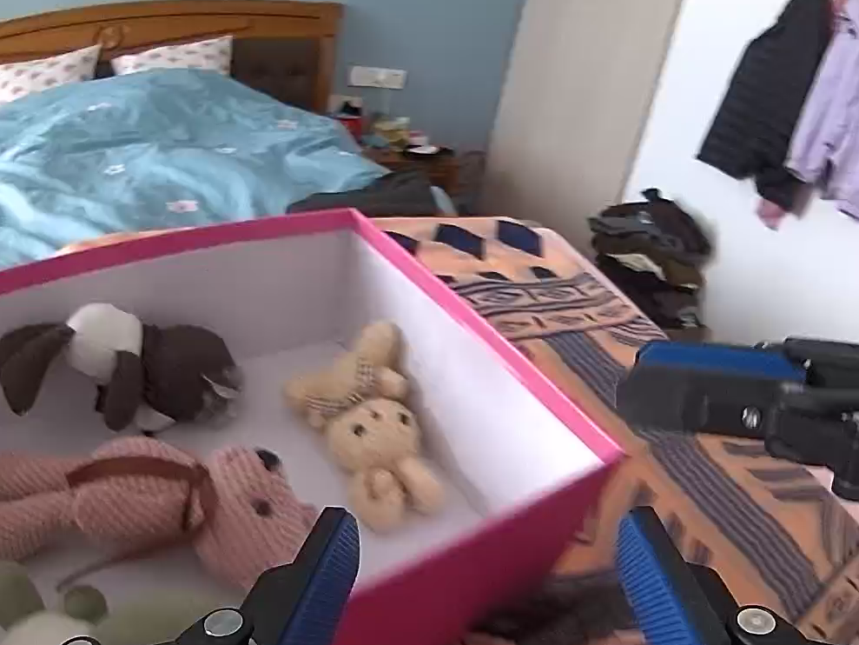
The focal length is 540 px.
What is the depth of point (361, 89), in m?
1.934
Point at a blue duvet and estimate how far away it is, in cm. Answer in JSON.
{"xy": [63, 166], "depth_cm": 84.2}
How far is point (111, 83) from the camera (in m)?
1.119
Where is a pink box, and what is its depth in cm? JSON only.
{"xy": [291, 288], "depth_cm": 33.0}
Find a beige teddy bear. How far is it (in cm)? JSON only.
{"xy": [373, 436], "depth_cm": 28.2}
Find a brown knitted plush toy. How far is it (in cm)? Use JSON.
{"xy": [141, 495], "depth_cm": 18.3}
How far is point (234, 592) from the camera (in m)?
0.199
